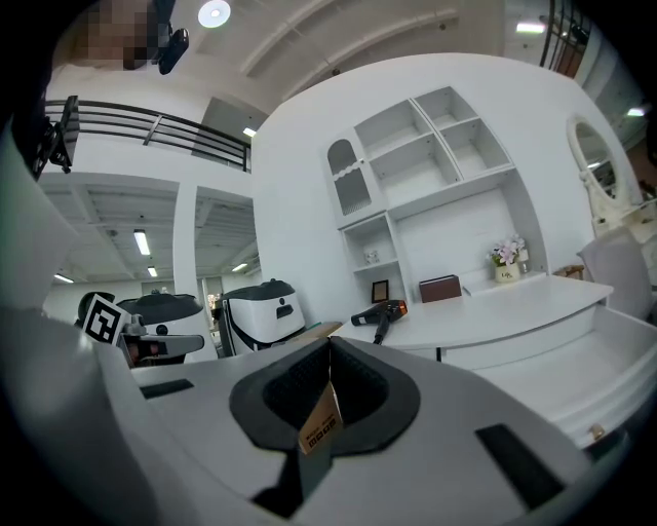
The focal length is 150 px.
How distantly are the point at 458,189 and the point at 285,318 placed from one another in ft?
4.425

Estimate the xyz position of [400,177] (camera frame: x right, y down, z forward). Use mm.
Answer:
(476, -576, 921)

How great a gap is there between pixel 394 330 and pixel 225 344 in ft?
4.098

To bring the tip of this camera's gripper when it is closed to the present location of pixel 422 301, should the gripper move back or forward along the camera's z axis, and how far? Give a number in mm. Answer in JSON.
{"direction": "forward", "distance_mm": 620}

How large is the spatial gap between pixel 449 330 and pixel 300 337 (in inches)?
32.67

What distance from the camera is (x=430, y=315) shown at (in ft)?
1.762

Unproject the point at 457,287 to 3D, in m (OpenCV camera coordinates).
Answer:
(0.623, 0.123, 0.633)

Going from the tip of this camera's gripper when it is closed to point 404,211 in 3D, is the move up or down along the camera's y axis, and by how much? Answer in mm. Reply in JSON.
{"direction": "up", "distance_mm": 343}

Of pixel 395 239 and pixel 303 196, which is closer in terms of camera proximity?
pixel 395 239

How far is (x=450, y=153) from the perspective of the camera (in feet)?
1.813

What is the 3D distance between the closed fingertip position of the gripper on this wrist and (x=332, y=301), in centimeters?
117.8

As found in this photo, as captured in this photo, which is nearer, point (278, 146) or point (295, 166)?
point (295, 166)

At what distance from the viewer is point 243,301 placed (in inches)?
38.54

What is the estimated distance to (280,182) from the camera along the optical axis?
1.619m

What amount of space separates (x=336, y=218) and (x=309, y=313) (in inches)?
36.54

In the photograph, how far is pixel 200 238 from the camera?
289.7 cm

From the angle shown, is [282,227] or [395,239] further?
[282,227]

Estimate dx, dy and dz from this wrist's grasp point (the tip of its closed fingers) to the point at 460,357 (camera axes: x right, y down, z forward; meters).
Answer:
(0.362, 0.207, 0.203)

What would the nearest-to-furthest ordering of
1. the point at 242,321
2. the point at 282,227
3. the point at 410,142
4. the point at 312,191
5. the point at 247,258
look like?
the point at 410,142 → the point at 242,321 → the point at 312,191 → the point at 282,227 → the point at 247,258

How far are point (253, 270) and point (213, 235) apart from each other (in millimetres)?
2539

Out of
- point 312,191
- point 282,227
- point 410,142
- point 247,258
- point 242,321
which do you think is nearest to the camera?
point 410,142

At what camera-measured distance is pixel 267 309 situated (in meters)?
1.007

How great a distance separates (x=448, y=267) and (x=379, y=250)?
449 millimetres

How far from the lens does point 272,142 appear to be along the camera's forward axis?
1.758 m

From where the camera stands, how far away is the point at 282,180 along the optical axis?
159.3 centimetres

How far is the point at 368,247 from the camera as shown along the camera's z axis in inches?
41.92

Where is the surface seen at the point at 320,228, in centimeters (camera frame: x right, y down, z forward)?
(-8.4, -28.7, 130.1)
